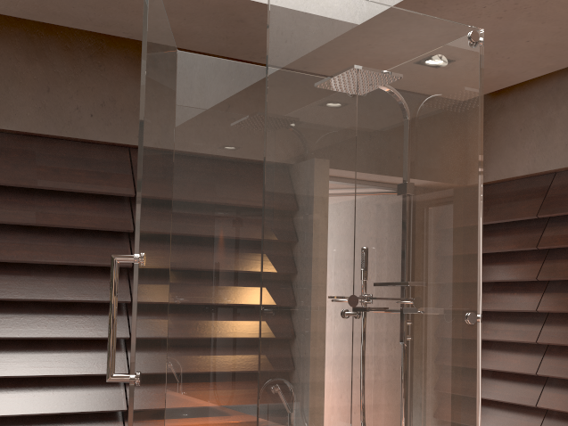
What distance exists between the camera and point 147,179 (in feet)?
8.40

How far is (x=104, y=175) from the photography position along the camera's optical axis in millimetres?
4274

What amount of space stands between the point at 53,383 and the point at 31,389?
0.11 meters

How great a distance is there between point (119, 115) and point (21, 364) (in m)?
1.40

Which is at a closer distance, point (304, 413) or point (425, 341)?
point (304, 413)

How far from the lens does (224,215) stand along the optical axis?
3.41 meters

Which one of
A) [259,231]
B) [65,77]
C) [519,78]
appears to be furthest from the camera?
[519,78]

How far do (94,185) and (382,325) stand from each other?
209cm

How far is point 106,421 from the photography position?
13.6ft

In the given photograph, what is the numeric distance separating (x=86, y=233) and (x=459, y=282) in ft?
7.19

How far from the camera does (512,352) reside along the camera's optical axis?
4886 mm

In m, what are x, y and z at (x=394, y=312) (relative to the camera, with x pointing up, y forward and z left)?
(-0.34, 2.70, -0.38)

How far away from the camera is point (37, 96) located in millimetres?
4177

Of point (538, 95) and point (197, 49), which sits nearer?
point (197, 49)

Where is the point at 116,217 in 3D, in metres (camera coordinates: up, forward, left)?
(-0.03, 4.26, 0.89)

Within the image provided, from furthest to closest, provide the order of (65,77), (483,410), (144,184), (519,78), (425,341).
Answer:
(483,410)
(519,78)
(65,77)
(425,341)
(144,184)

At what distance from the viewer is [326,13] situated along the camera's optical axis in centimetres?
268

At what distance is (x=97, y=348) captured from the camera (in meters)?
4.18

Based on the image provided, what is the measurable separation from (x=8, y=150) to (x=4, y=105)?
22 cm

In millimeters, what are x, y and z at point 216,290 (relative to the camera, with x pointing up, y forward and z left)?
(-328, 3357, 287)

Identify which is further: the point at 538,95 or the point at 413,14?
the point at 538,95

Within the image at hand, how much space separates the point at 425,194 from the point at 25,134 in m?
2.33

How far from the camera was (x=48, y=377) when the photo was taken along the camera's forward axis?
161 inches
